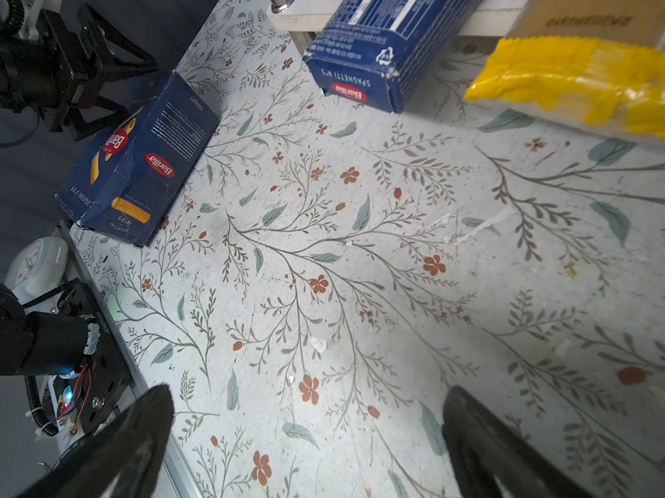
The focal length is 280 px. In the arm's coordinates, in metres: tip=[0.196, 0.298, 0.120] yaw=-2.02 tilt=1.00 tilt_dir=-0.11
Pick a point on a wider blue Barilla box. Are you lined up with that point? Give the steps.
Wider blue Barilla box: at (134, 159)
Going straight down, the gripper lands at: (387, 398)
Offset right in the picture ≈ -0.237 m
Offset up in the picture ≈ 0.218 m
Picture right, in the arm's axes = (cos(yaw), sin(yaw)) = (cos(-2.02), sin(-2.02)) = (-0.434, -0.901)
Picture up, in the arm's axes = (-sin(yaw), cos(yaw)) = (0.901, -0.434)
Move = offset right · picture right + offset up · picture up = -0.237 · (-0.434, -0.901) + 0.218 · (0.901, -0.434) = (0.299, 0.119) m
New position = tip + move = (0.196, 0.298) + (0.299, 0.119) = (0.495, 0.417) m
Length of the move = √(0.299² + 0.119²) = 0.322 m
Lined up (within 0.02 m)? 0.322 ≥ 0.02, so no
